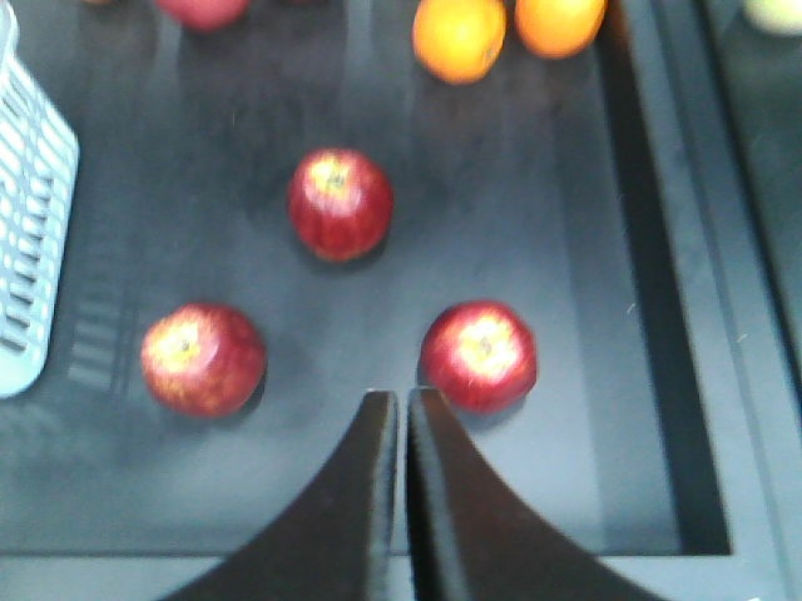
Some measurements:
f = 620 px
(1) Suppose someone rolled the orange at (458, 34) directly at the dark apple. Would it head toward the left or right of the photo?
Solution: Left.
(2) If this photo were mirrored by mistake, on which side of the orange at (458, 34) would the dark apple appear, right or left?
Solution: Right.
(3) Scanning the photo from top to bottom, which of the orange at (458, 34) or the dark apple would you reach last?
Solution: The dark apple.
